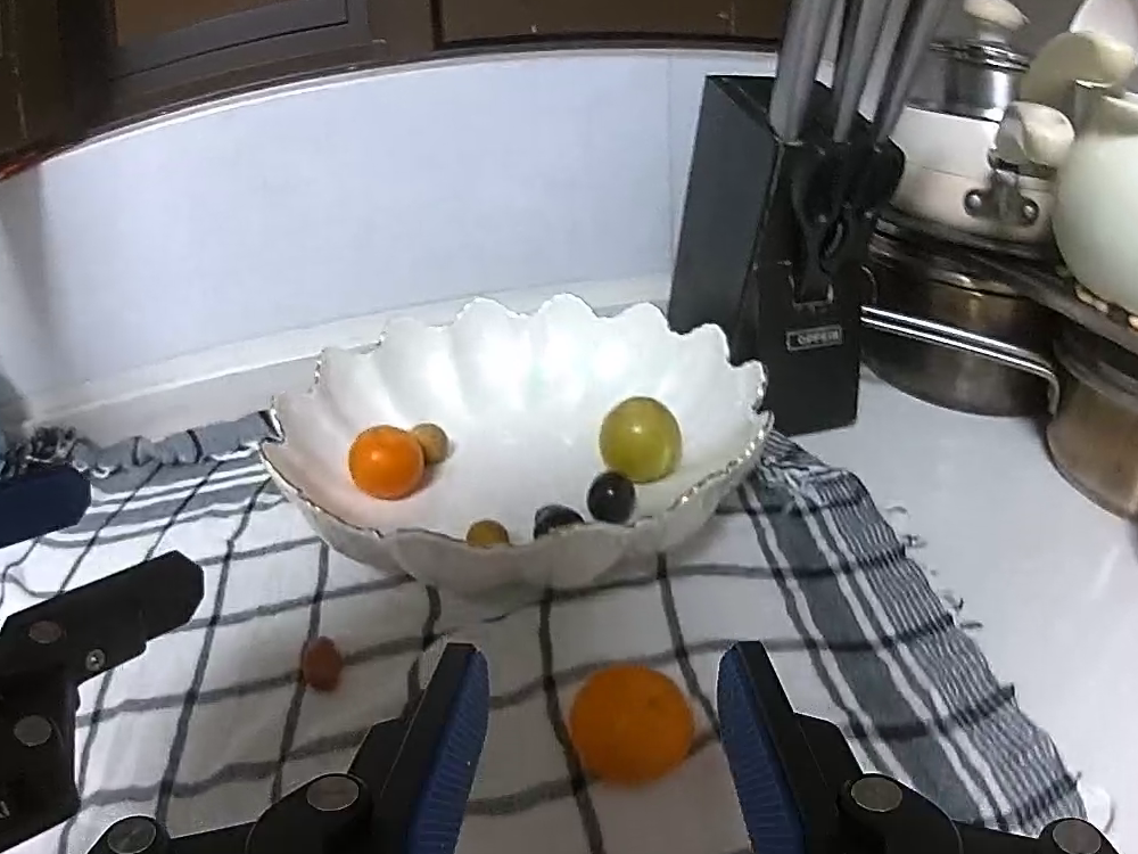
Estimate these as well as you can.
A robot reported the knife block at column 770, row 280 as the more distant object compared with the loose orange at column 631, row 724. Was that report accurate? Yes.
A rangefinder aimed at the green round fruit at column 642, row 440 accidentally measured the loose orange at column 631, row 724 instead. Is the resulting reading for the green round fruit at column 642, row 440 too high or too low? Too low.
